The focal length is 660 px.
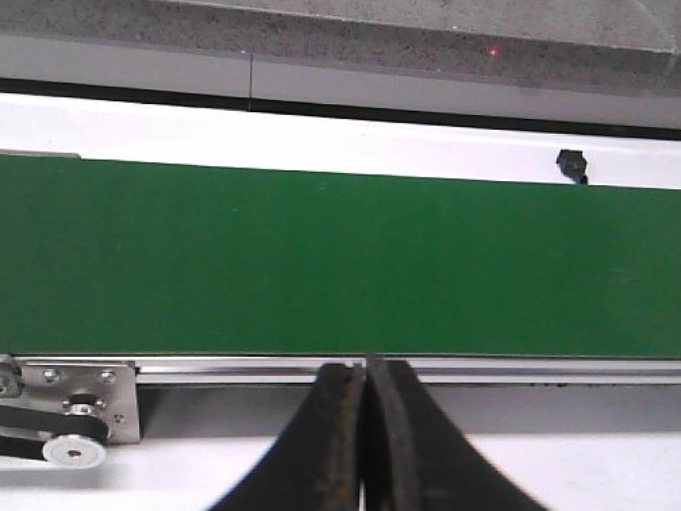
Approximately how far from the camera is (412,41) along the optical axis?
560 millimetres

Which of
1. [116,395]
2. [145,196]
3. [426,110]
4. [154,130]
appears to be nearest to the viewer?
[116,395]

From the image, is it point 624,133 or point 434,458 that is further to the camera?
point 624,133

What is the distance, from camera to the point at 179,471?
350mm

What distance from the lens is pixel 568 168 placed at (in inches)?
23.39

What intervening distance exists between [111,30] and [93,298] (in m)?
0.295

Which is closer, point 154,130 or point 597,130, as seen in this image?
point 154,130

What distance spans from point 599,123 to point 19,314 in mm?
542

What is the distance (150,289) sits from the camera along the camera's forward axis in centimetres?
34.6

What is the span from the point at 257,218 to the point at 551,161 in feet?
1.079

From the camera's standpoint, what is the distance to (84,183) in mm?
399

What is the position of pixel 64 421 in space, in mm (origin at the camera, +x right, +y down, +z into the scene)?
(-126, 76, 310)

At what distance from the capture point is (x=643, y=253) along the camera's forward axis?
41.3 cm

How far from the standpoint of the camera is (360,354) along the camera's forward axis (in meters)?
0.330

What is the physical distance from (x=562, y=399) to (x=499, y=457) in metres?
0.065

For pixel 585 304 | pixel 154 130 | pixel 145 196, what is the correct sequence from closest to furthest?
pixel 585 304 < pixel 145 196 < pixel 154 130

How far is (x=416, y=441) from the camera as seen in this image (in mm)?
88

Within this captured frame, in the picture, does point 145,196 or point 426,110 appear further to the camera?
point 426,110

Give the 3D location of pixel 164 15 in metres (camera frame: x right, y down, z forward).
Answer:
(-0.140, -0.191, 0.535)

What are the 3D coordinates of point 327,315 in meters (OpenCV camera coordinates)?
(-0.007, 0.031, 0.347)

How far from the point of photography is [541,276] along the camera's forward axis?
387 mm

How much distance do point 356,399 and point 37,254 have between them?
30.0 cm

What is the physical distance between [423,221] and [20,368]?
0.768 ft
